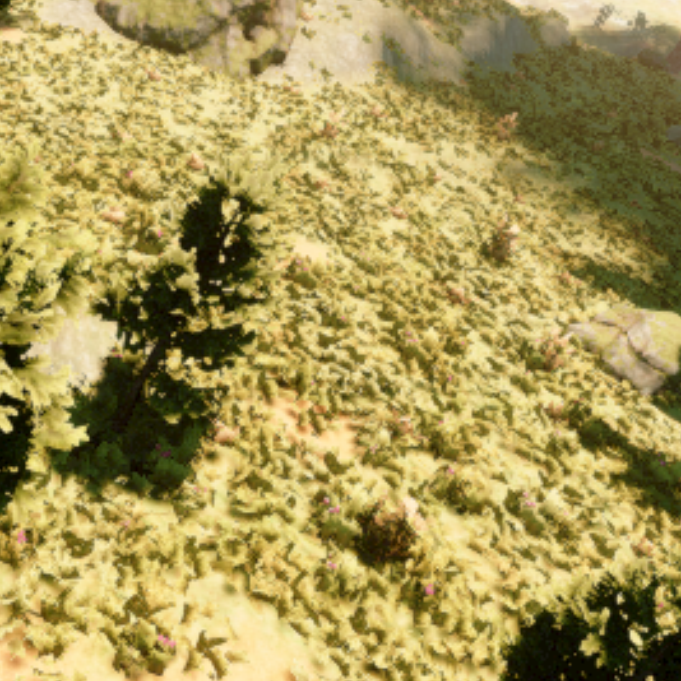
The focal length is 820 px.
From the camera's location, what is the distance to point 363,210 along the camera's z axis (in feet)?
53.6

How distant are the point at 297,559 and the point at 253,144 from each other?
34.2ft

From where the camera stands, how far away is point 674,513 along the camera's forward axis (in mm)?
12331

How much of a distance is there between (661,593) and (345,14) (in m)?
17.5

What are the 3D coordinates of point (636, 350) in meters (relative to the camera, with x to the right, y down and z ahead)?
(4.84, 0.04, 14.38)

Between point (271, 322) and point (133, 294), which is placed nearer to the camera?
point (133, 294)

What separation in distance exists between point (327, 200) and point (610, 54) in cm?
2381

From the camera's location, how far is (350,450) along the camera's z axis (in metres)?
10.7

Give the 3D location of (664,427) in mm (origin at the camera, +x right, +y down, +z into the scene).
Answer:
(5021, 1229, 13867)

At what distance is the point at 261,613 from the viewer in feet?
27.9

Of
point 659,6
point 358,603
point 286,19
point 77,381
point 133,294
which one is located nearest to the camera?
point 133,294

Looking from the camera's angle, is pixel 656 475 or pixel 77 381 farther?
pixel 656 475

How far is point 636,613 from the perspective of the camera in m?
6.15

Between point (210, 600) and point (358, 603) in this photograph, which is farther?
point (358, 603)

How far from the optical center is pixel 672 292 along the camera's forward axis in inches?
709

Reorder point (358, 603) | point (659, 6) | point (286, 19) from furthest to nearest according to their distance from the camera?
1. point (659, 6)
2. point (286, 19)
3. point (358, 603)

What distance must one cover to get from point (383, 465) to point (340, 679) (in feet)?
9.63

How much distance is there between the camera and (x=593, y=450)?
1251cm

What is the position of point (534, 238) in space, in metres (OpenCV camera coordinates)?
(4.15, -2.34, 18.19)

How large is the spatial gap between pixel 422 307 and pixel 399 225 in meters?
3.01

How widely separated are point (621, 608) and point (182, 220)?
5.03 m

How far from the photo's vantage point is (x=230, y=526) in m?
8.97

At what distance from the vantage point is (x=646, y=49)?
34973 mm
